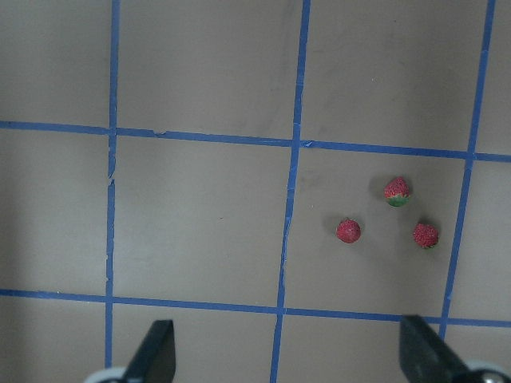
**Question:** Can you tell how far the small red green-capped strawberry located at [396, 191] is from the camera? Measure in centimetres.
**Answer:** 47.7 cm

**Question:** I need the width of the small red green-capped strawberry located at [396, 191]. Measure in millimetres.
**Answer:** 32 mm

